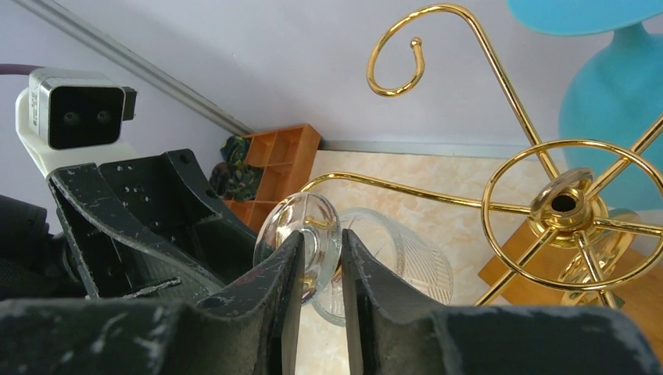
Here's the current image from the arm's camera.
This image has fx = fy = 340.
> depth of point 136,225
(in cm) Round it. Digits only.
18
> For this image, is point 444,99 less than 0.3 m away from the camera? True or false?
false
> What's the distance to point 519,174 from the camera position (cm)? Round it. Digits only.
45
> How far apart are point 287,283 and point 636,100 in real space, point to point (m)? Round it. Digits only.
0.18
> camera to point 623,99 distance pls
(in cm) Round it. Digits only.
16
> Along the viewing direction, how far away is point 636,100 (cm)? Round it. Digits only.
16
